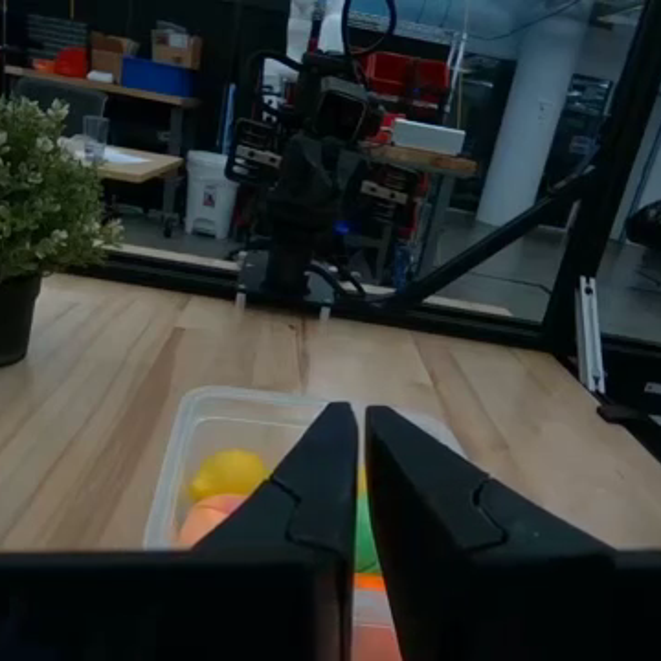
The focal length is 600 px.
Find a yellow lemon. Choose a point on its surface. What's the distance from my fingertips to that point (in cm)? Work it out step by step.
Where the fingertips would meet: at (361, 439), depth ≈ 11.0 cm
Yellow lemon: at (232, 474), depth ≈ 35.8 cm
Forward = object depth − fingertip depth = 35.8 − 11.0 = 24.8 cm
Right of the fingertips ≈ -5.5 cm
Down from the fingertips ≈ 6.4 cm
Total distance = √(forward² + right² + down²) = √(24.8² + (-5.5)² + 6.4²) = 26.2 cm
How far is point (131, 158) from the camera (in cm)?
237.4
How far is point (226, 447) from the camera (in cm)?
38.8
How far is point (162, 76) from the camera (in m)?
4.23
